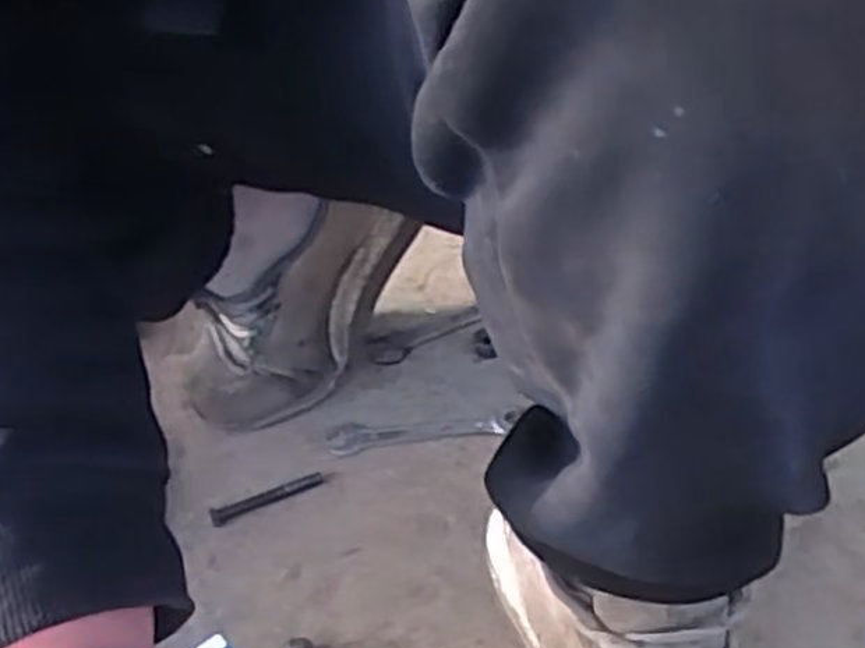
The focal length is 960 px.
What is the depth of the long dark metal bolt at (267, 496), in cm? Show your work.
Edges: (210, 520), (326, 478)
Physical size parallel to the image plane ≈ 8.9 cm
Apparent size = sqrt((326 - 210)^2 + (520 - 478)^2) = 123 px
Distance from the camera = focal length * physical size / apparent size = 960 * 8.9 / 123 = 69.5 cm
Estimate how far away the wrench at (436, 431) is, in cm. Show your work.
Edges: (326, 442), (518, 417)
Physical size parallel to the image plane ≈ 14.5 cm
Apparent size = sqrt((518 - 326)^2 + (442 - 417)^2) = 194 px
Distance from the camera = focal length * physical size / apparent size = 960 * 14.5 / 194 = 71.8 cm
